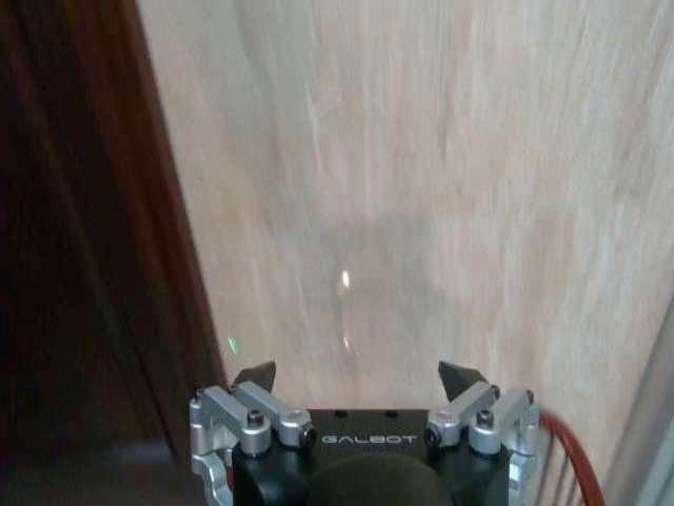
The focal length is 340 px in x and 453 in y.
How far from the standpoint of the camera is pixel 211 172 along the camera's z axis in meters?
0.346
